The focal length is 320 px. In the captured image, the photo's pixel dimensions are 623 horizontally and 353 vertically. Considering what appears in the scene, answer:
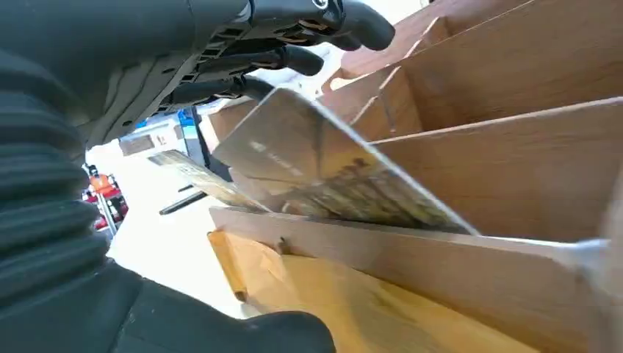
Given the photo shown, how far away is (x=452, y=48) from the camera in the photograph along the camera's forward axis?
0.147m

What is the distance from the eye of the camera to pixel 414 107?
0.570 feet

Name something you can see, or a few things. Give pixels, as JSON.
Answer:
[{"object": "shiny printed card", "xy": [322, 173]}]

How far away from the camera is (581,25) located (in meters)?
0.113

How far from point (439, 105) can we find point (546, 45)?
51mm

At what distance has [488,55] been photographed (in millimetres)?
138

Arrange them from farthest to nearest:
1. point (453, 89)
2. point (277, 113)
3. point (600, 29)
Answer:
point (453, 89) > point (600, 29) > point (277, 113)

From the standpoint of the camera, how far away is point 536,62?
0.127m

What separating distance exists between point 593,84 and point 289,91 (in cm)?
12.8

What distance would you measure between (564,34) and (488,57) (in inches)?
1.07

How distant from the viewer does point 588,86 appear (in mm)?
118

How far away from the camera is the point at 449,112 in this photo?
162mm

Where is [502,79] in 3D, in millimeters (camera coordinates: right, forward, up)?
(81, 138, 45)

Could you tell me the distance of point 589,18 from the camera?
111 mm

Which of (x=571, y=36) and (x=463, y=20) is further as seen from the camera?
(x=463, y=20)

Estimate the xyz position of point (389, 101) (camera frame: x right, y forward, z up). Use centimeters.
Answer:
(3.5, 16.0, 4.1)

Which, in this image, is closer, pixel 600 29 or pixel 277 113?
pixel 277 113

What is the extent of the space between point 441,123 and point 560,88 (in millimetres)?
54
